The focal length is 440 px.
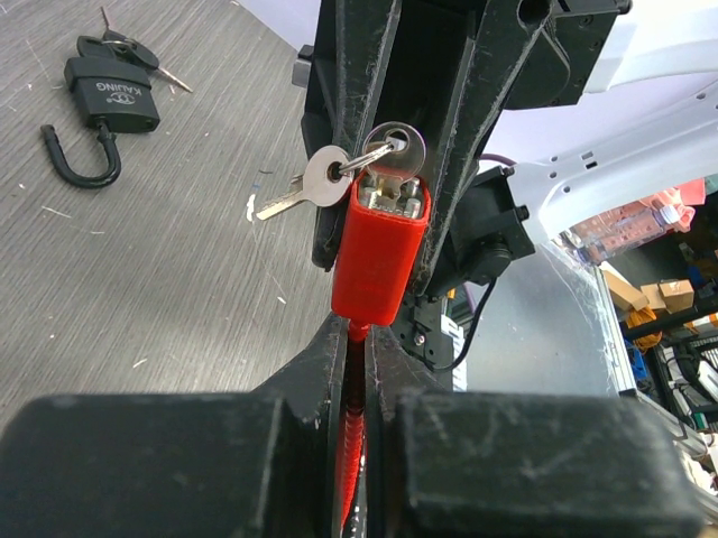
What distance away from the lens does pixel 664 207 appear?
79.3 cm

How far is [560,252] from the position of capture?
2.735 ft

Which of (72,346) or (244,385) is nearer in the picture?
(72,346)

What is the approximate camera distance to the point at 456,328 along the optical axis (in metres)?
0.512

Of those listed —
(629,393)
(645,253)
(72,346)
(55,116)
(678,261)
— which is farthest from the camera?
(678,261)

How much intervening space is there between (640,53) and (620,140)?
0.130 metres

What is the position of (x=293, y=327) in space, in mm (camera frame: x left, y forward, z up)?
(55, 368, -48)

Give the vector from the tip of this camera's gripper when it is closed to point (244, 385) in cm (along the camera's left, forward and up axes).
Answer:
(8.1, 16.7, -6.6)

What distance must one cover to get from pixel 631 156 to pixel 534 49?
0.597ft

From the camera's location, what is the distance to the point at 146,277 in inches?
12.05

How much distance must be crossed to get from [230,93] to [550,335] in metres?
0.542

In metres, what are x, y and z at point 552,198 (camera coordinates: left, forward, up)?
(-0.163, 0.369, 0.061)

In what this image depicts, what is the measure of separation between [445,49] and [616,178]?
10.55 inches

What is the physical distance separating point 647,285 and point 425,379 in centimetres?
433.7

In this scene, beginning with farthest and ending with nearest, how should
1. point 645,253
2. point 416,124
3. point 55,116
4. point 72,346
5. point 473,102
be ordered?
point 645,253, point 55,116, point 72,346, point 416,124, point 473,102

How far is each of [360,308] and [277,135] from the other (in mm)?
397

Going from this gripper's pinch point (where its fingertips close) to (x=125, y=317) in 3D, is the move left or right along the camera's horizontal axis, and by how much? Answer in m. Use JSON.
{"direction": "left", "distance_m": 0.151}

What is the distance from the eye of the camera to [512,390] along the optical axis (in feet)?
1.732

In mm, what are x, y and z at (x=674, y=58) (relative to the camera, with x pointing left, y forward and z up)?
(-180, 248, 121)

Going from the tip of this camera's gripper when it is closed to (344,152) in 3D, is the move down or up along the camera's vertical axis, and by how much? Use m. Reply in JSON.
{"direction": "up", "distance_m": 0.046}

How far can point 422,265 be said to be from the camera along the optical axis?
118 mm

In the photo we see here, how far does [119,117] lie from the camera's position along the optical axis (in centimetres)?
32.6

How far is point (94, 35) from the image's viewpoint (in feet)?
1.213

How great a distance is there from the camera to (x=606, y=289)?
2.991 feet

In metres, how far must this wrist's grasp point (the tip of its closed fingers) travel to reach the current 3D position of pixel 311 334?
0.234

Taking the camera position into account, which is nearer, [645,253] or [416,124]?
[416,124]

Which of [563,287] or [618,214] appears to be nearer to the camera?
[563,287]
